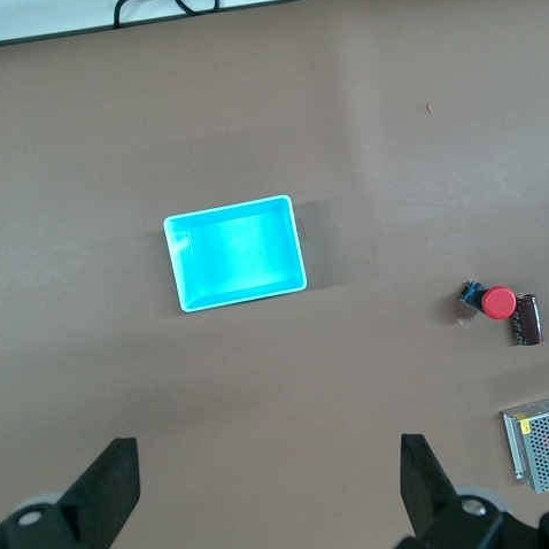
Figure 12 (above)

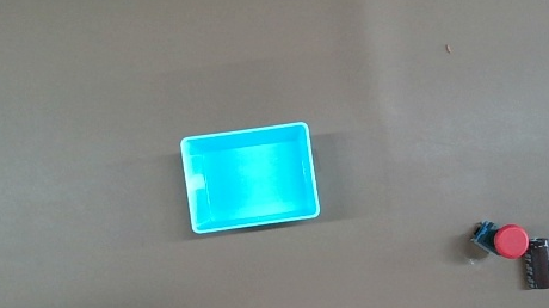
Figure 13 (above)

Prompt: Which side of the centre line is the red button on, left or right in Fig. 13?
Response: right

